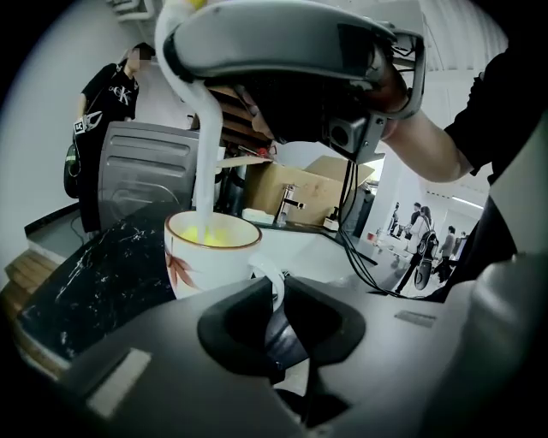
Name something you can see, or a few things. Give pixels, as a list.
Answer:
- white cup (206, 257)
- black marbled tabletop (95, 283)

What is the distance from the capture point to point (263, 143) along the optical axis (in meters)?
2.308

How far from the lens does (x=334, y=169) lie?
3.104 ft

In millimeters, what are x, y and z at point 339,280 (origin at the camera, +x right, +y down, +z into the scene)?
(132, 132, 236)

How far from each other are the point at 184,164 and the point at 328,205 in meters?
0.740

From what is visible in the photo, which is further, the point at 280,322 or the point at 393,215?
the point at 393,215

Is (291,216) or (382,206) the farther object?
(382,206)

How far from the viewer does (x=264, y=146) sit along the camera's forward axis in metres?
2.338

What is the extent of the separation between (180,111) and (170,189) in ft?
13.498

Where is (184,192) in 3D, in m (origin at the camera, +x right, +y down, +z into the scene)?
(-0.406, -0.106, 0.503)

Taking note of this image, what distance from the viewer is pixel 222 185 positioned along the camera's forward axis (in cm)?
147.7

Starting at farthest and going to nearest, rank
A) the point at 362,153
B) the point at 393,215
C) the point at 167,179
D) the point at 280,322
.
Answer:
the point at 393,215
the point at 167,179
the point at 280,322
the point at 362,153

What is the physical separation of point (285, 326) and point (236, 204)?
1405mm

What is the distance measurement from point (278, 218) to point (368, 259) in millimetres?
384

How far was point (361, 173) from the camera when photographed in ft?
2.595

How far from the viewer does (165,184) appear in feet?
1.489

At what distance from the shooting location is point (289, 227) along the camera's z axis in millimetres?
544

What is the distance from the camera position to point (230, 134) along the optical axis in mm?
2050
